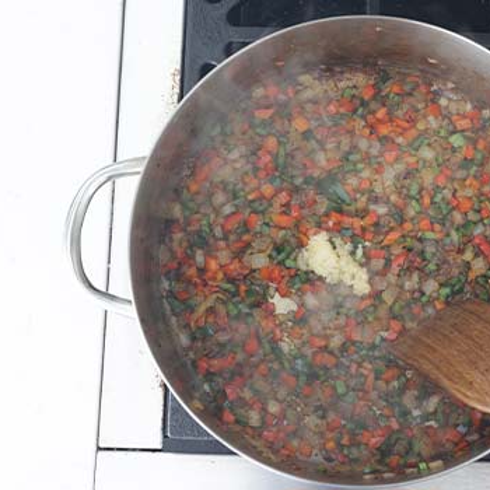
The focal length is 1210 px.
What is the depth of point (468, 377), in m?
0.83
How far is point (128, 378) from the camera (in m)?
0.93
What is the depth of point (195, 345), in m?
0.89
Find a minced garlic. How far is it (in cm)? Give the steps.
Position in the image: (333, 262)
Endpoints: (307, 245), (368, 286)
Apparent span = √((368 - 307)² + (286 - 245)²) = 73 px
Real span ≈ 5.4 cm
Distance = focal length · real span / apparent span = 1210 · 5.4 / 73 = 89.5 cm
